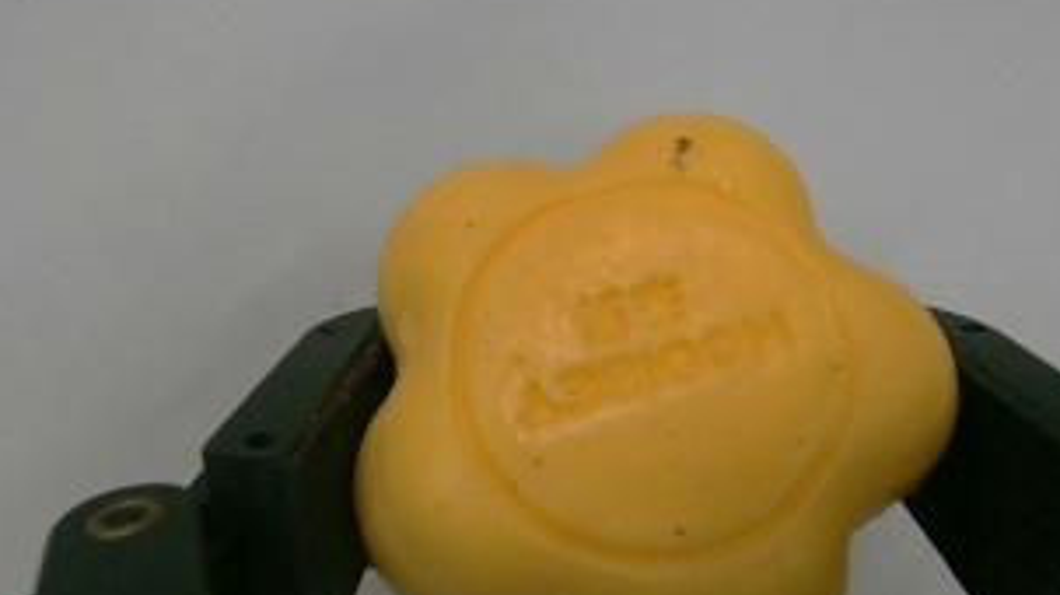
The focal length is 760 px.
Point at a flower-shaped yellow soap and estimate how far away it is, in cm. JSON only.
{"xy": [669, 404], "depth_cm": 6.6}
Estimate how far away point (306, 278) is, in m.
0.144
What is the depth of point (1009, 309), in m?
0.142
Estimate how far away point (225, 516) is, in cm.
6.6
